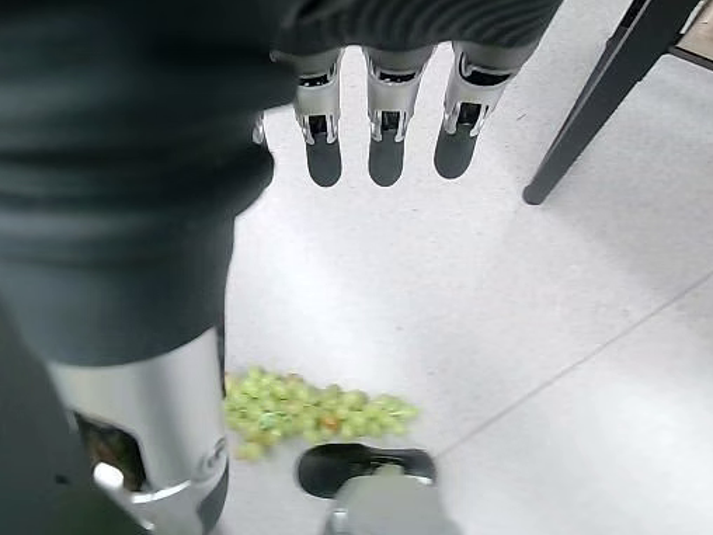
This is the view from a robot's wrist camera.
> Would pixel 132,327 be more than 80 mm from the camera in this shot? Write 1 for yes and 0 for no.
0
> When you look at this photo, can you tell me which of the two, pixel 712,503 or pixel 278,98, is positioned farther away from the camera that took it? Answer in a sentence.
It's pixel 712,503.
> Find the depth of pixel 541,69. Use mm. Tell me briefly.
Looks like 766 mm.
